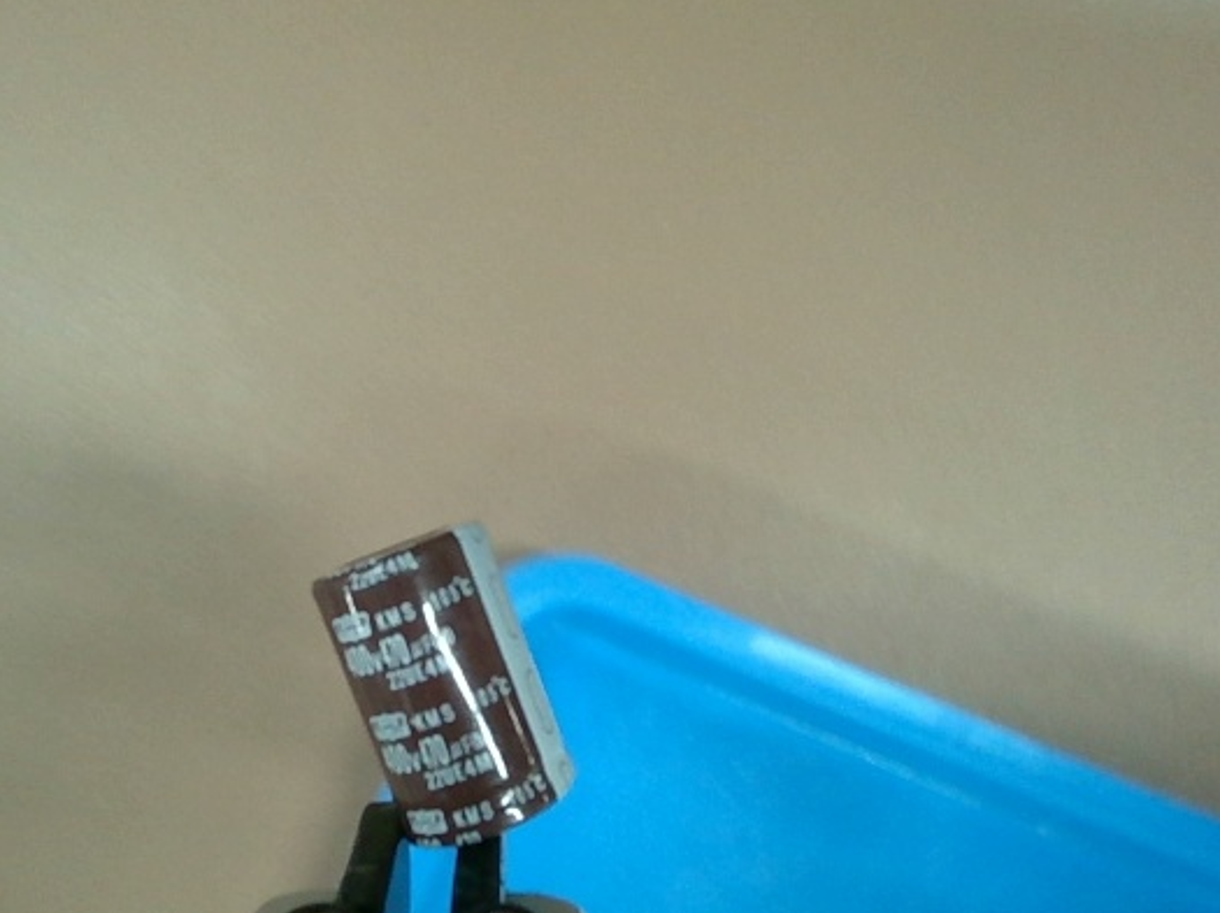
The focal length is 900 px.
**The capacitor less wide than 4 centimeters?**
yes

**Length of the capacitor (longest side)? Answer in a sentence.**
It measures roughly 4.4 centimeters.

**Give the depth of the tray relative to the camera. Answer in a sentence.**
Its depth is about 28.5 centimeters.

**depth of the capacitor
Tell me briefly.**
Around 12.9 centimeters.

